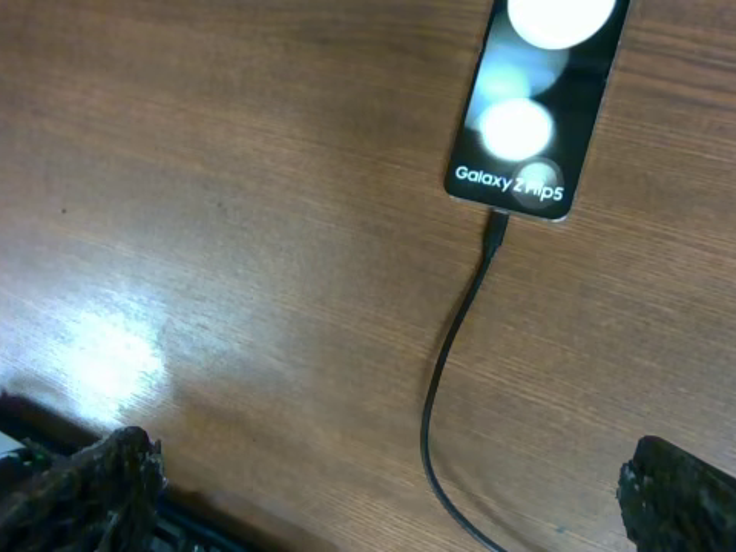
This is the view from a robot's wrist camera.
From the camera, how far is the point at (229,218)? 339 mm
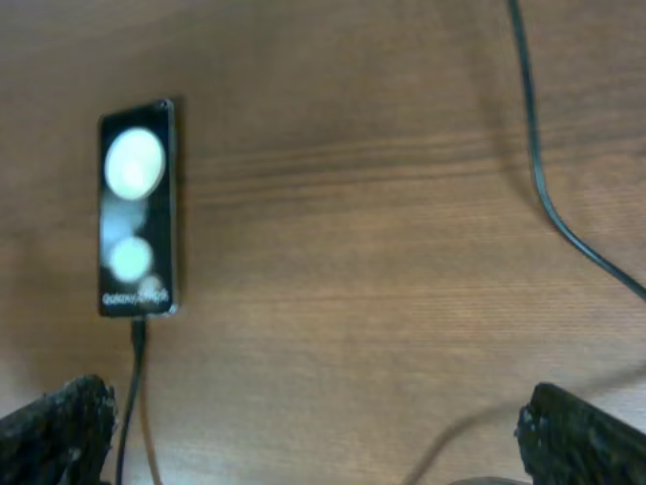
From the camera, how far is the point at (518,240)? 249 mm
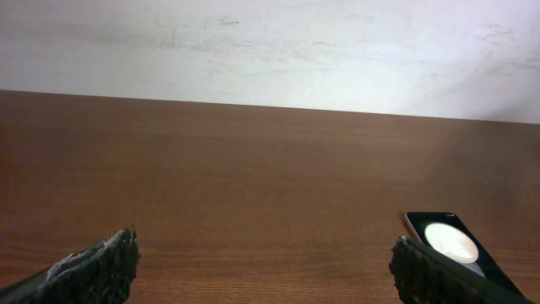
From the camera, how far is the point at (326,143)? 504 mm
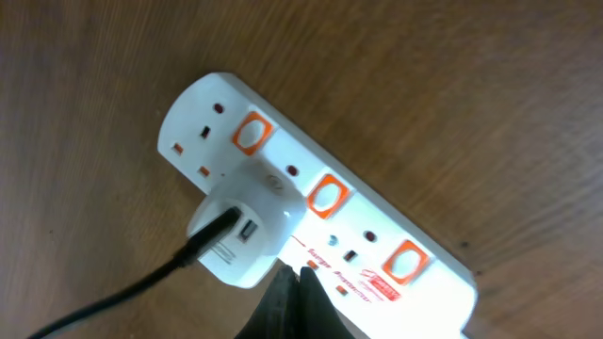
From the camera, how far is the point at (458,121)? 156 mm
